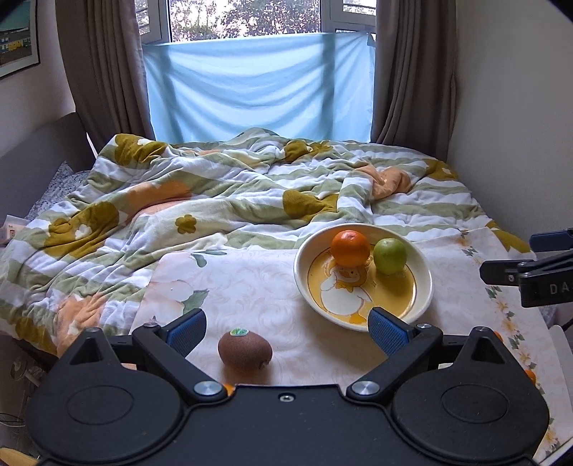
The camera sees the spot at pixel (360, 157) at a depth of 102.9 centimeters.
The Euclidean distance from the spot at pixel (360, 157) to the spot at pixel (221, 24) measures 106.2 centimeters.
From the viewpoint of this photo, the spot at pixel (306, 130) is 143.6 centimeters away.
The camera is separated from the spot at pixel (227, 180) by 91.1 centimeters.
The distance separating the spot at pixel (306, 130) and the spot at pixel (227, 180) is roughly 76.2 centimeters.
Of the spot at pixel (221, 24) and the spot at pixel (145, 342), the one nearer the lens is the spot at pixel (145, 342).
